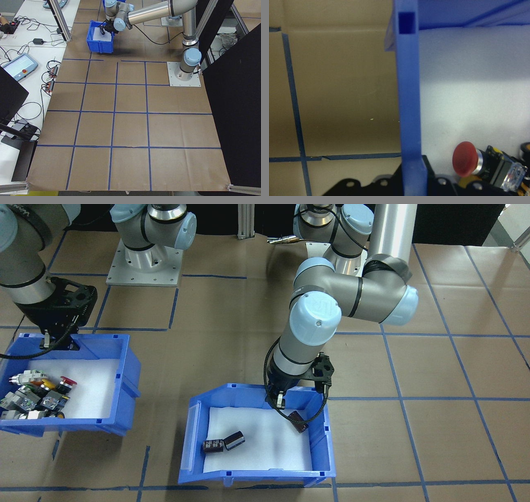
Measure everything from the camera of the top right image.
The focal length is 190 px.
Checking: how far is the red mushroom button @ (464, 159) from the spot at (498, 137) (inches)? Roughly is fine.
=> 2
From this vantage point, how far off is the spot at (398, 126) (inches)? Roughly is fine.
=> 14
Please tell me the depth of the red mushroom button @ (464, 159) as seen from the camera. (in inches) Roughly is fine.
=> 9
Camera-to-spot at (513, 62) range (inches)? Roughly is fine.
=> 9
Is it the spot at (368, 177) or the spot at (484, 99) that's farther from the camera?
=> spot at (368, 177)
